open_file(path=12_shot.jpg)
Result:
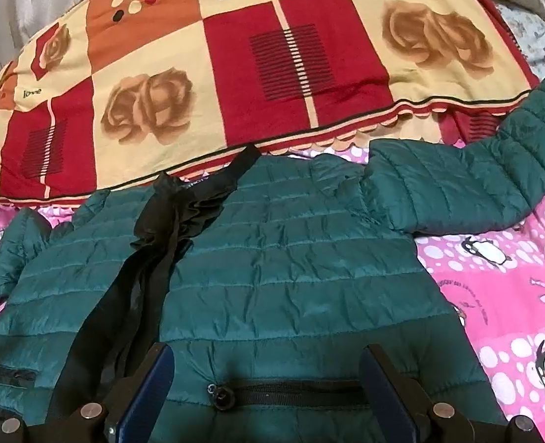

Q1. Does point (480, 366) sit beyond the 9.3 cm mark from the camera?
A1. yes

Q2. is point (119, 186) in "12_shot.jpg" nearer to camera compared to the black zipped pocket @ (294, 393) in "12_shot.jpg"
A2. no

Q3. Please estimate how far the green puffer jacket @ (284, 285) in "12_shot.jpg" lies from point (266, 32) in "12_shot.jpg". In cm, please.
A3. about 44.5 cm

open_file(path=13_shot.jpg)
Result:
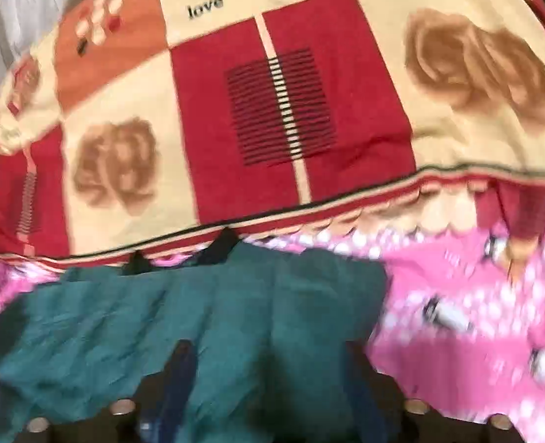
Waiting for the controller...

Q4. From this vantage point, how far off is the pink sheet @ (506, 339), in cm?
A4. about 21.1 cm

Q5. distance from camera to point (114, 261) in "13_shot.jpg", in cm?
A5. about 43.0 cm

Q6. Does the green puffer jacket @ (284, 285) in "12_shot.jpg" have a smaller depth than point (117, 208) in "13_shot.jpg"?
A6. yes

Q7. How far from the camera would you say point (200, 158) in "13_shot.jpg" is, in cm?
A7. about 37.5 cm

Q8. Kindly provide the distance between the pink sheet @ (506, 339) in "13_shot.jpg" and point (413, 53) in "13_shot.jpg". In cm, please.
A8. about 32.2 cm

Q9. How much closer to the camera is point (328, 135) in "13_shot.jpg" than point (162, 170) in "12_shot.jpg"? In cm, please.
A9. 16.0 cm

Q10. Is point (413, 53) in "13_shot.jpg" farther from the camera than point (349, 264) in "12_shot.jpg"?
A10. yes

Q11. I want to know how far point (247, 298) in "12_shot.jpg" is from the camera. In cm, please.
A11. about 19.8 cm

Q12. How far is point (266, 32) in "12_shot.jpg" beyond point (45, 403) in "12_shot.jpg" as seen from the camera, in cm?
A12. about 31.7 cm

